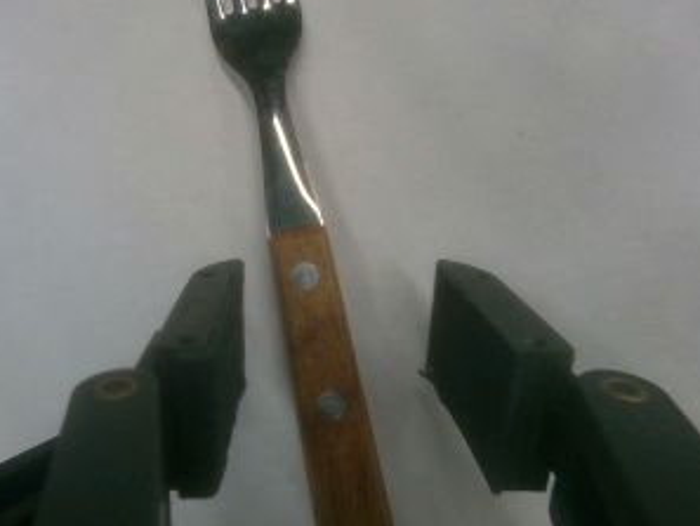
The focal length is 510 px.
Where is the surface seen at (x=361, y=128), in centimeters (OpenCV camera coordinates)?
(0.3, -3.3, 12.9)

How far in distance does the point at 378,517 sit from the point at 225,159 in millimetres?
88

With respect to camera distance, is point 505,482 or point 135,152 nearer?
point 505,482

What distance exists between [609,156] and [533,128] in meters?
0.018

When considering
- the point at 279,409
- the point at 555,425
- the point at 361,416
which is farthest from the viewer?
the point at 279,409

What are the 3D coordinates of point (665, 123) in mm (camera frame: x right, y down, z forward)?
(74, -33, 130)

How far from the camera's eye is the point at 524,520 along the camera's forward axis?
0.113 meters

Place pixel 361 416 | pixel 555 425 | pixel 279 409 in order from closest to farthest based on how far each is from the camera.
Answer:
pixel 555 425 < pixel 361 416 < pixel 279 409

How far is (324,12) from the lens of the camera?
0.442ft

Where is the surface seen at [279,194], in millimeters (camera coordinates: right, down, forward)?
(-15, -14, 103)

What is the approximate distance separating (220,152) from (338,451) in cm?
7.8

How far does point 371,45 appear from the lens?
0.133 meters

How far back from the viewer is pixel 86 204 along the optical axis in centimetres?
12.4

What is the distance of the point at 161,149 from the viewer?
127mm

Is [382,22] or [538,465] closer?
[538,465]

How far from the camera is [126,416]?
2.29 inches

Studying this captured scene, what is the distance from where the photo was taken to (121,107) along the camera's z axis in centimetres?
12.9

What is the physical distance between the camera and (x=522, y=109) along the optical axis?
0.428ft

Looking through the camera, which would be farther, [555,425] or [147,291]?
[147,291]

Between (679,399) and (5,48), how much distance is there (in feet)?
0.621

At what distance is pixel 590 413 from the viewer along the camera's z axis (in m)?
0.063

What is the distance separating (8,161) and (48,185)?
0.045 ft

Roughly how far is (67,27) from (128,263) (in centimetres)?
7.1
